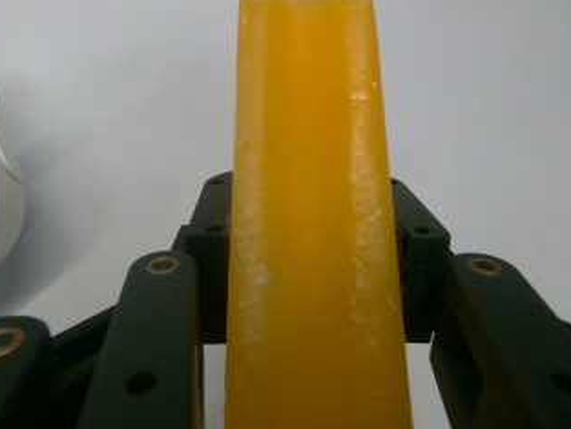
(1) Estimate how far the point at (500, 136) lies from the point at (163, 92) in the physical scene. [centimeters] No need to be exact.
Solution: Around 21 centimeters.
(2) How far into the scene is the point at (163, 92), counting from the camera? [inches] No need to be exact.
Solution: Depth: 9 inches.
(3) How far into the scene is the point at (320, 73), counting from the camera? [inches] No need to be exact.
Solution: I'd estimate 3 inches.
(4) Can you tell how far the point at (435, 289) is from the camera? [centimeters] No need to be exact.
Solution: Roughly 8 centimeters.
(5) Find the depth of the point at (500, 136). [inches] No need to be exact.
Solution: About 10 inches.
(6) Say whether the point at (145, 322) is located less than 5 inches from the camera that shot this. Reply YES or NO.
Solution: YES
